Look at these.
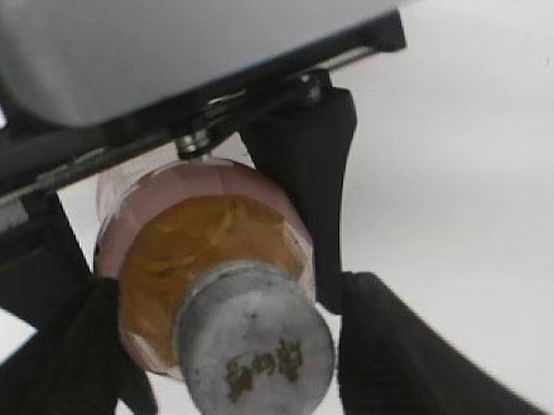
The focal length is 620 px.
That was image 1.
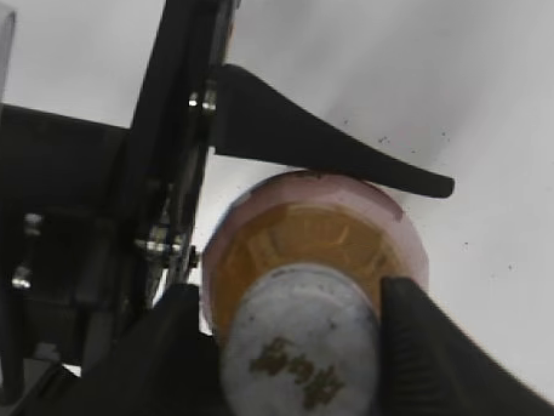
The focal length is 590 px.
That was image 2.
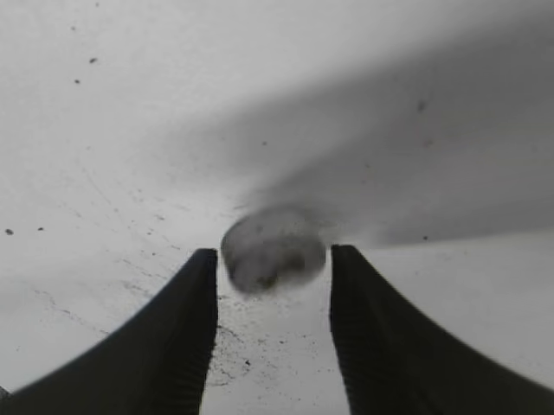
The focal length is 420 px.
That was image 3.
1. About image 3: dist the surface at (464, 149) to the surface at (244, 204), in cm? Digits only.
6
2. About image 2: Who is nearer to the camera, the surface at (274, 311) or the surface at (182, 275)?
surface at (274, 311)
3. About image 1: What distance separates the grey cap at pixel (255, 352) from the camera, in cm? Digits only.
11
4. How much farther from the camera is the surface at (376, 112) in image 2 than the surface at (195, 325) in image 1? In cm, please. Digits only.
19
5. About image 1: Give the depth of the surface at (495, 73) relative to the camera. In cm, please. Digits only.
36
